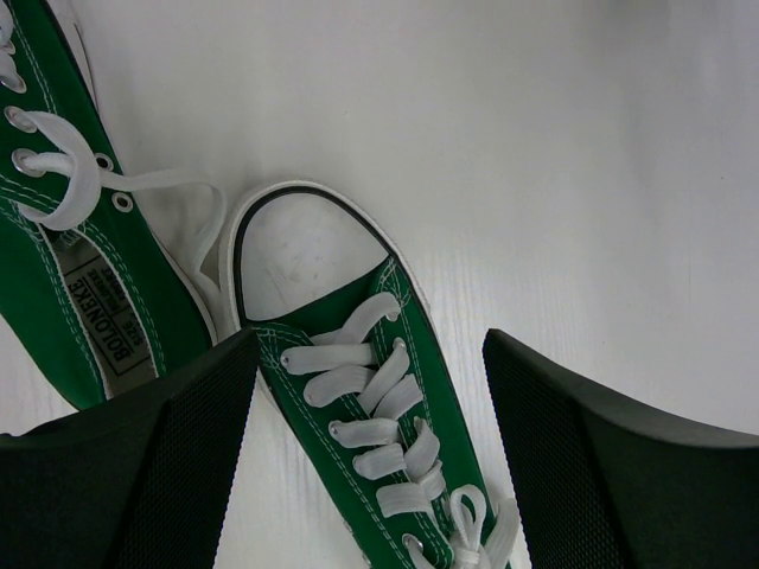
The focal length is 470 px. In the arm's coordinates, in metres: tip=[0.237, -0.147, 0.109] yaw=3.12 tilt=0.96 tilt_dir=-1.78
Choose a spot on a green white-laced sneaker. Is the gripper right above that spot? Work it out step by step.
Green white-laced sneaker: at (354, 370)
Going straight down, the gripper lands at: (343, 336)
Offset right in the image ≈ 0.003 m
Offset up in the image ≈ -0.013 m
Image right, in the arm's axes = (cos(yaw), sin(yaw)) = (cos(3.12), sin(3.12)) = (-1.000, 0.022)
Image up, in the arm's axes = (-sin(yaw), cos(yaw)) = (-0.022, -1.000)
Move = offset right * image right + offset up * image up = 0.003 * (-1.000, 0.022) + (-0.013) * (-0.022, -1.000) = (-0.003, 0.013) m
Goal = tip + move = (0.237, -0.147) + (-0.003, 0.013) = (0.234, -0.134) m
Length of the move = sqrt((-0.003)^2 + 0.013^2) = 0.013 m
Lined up (within 0.02 m)? 0.013 < 0.02, so yes
